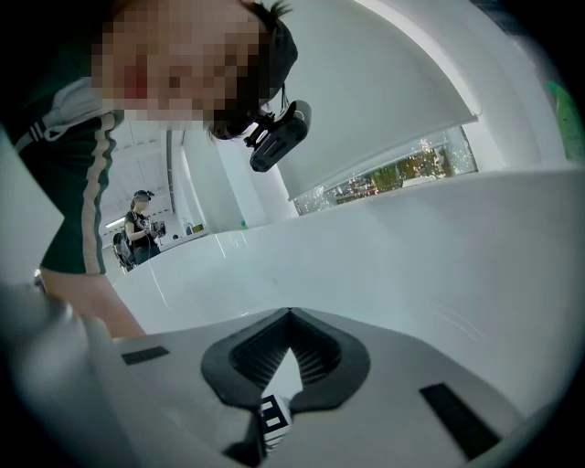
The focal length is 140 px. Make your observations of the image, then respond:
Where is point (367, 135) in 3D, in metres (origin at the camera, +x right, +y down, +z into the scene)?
(0.226, -0.314, 0.343)

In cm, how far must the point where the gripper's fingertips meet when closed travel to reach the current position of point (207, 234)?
129.5

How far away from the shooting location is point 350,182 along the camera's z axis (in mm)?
471

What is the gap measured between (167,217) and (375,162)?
5404mm

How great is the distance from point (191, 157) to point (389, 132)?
2.022 metres

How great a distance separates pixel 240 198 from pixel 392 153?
0.617 metres

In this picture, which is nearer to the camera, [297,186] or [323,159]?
[323,159]

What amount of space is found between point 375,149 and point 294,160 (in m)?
0.327

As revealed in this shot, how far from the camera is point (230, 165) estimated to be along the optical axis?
58.3 centimetres

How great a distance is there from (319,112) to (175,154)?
2246mm

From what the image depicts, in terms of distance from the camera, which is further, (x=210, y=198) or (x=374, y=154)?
(x=210, y=198)

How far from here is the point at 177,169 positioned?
1492 mm

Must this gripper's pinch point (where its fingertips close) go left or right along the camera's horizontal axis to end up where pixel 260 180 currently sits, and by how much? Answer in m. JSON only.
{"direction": "left", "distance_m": 0.139}

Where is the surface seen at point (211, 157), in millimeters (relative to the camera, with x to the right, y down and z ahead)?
(-731, -698, 1014)

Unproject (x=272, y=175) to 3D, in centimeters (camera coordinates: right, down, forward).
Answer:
(-9.9, -27.4, 58.7)

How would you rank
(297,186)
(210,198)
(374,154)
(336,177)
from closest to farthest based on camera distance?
(374,154)
(336,177)
(297,186)
(210,198)

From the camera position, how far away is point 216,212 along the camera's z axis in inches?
50.10

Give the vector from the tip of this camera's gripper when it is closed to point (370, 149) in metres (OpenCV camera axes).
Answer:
(0.242, -0.325, 0.251)

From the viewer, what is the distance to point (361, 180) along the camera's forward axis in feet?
1.464

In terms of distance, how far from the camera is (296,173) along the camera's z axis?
0.571 meters

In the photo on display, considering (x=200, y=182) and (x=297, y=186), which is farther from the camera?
(x=200, y=182)

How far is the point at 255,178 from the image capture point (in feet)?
1.763

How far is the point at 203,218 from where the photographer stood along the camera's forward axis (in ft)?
5.341

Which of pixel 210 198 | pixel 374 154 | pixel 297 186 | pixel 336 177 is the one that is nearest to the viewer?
pixel 374 154

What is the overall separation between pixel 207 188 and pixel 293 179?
3.711ft

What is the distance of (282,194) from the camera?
0.608 m
